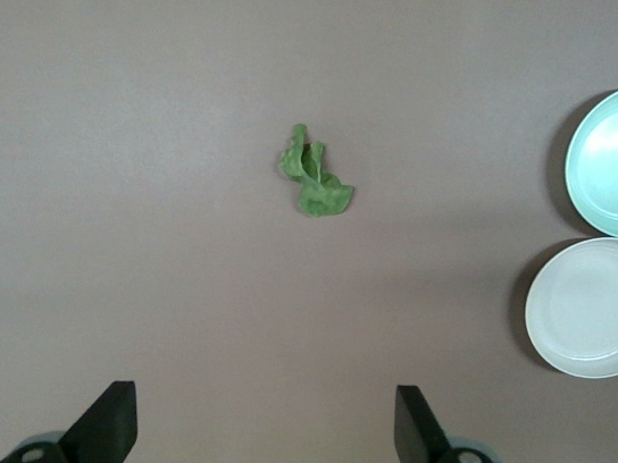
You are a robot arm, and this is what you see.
Estimate the true distance between the beige plate located at [592, 308] and the point at [582, 119].
A) 0.925 m B) 0.259 m C) 0.489 m
Answer:
B)
How far is the beige plate located at [592, 308] from me, looking through this camera?
A) 0.902 m B) 0.621 m C) 0.427 m
Answer:
B)
What depth would a depth sensor at the camera report for the point at [316, 116]?
A) 0.147 m B) 0.593 m C) 1.190 m D) 0.296 m
Answer:
B)
Any idea how far the point at [19, 212] is from the point at [275, 115]?
A) 0.193 m B) 0.392 m
Answer:
B)
What's the camera's distance to the point at [19, 212]?
A) 0.614 m B) 0.329 m
Answer:
A)
How far is the point at [387, 429] located from the point at [353, 385]?
A) 0.185 m B) 0.042 m C) 0.088 m
Answer:
C)
